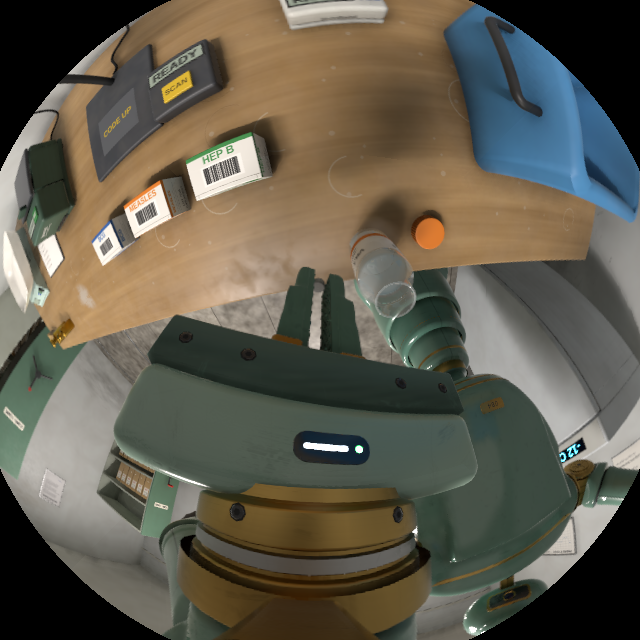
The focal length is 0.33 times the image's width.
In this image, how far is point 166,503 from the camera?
123.5cm

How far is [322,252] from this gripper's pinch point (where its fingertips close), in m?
0.151

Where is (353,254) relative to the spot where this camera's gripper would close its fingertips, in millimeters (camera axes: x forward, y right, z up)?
(89, 40, 50)

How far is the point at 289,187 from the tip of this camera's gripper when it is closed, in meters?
0.165

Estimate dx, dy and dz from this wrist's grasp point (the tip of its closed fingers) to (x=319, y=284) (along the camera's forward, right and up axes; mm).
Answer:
(-5, 1, -2)

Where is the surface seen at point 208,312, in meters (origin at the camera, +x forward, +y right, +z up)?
(1.371, -0.793, 0.053)

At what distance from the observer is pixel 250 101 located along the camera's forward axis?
0.494 ft

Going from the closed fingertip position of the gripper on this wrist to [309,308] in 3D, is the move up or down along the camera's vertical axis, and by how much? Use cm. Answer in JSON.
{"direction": "down", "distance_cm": 2.1}

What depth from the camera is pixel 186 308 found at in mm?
353

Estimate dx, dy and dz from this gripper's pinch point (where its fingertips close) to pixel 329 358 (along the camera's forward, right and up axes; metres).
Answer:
(-0.083, 0.004, -0.039)

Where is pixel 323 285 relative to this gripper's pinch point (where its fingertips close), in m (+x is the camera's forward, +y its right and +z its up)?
(-0.004, 0.003, -0.003)

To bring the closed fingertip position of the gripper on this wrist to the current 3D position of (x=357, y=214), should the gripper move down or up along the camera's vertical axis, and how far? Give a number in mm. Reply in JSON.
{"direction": "up", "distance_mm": 110}

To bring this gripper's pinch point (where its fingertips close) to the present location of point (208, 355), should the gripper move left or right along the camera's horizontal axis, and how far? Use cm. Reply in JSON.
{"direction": "left", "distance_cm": 3.1}

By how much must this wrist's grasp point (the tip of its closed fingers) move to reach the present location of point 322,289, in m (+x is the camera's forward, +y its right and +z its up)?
(-0.002, 0.003, -0.005)

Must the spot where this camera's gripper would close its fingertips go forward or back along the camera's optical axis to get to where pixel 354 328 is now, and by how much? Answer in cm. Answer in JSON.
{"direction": "back", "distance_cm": 4.7}

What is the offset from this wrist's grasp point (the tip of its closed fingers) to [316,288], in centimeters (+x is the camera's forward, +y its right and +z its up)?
(-0.2, -0.2, -0.5)

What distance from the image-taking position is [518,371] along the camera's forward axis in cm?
58.4
